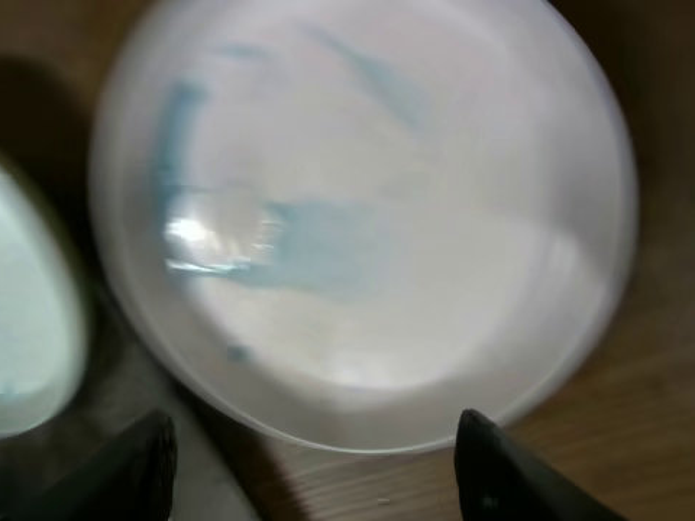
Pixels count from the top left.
> In the tool frame, what's the up-or-down component of the offset to the white plate seen at <364, 158> from the tool axis in centimetres? Just the number. Count down as positive.
-3.3
> teleop check: sideways distance from claw to the white plate seen at <364, 158> in centimetres? Just the number. Use signs: + is left.
-1.7
> Quick one: depth of the white plate seen at <364, 158> in centimetres? Just the number.
17.2
